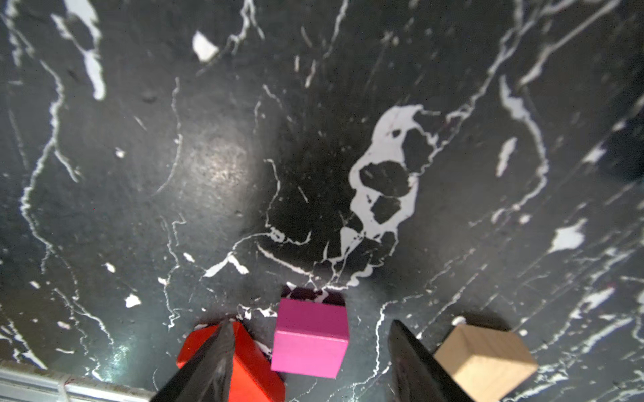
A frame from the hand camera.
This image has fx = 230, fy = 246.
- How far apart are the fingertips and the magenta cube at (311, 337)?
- Estimated at 0.4 cm.
